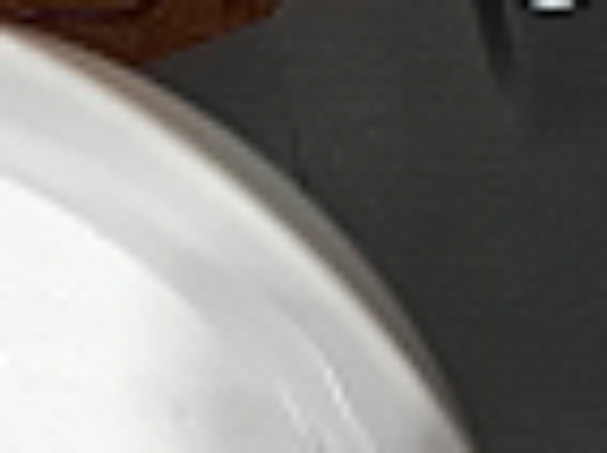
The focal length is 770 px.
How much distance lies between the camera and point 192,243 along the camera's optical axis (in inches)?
4.43

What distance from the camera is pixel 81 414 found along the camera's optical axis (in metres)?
0.15

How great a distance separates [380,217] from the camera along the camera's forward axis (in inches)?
17.83

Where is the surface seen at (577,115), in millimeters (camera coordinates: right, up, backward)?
(144, 59, -415)

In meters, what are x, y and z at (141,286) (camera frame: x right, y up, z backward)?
(-0.029, -0.010, -0.134)

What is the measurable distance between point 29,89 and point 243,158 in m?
0.03

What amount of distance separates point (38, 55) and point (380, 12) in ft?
1.30

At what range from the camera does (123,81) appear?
10.2 cm

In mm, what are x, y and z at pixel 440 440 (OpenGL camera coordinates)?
(18, -28, -104)

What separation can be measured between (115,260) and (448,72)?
347mm

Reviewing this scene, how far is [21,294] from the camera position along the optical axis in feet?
0.46

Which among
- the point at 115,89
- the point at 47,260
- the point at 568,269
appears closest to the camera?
the point at 115,89

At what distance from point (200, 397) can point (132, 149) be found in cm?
5.7

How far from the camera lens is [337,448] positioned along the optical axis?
0.12m

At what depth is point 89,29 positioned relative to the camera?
0.87m

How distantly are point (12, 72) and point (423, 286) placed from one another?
35.8 cm

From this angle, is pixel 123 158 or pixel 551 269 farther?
pixel 551 269

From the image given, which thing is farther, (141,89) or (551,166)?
(551,166)

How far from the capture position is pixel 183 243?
11.4 centimetres

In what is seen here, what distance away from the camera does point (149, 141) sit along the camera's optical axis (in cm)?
9.8

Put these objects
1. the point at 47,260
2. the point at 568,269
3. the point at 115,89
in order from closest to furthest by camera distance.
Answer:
the point at 115,89
the point at 47,260
the point at 568,269

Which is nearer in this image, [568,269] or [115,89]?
[115,89]
